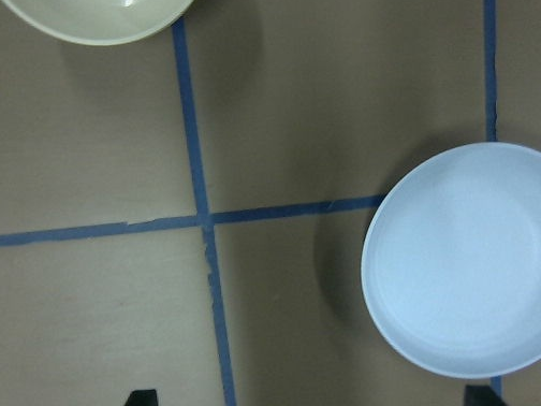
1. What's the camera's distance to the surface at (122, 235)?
41.1 cm.
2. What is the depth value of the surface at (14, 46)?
Somewhere near 38.4 cm.
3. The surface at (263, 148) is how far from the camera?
Somewhere near 40.8 cm.
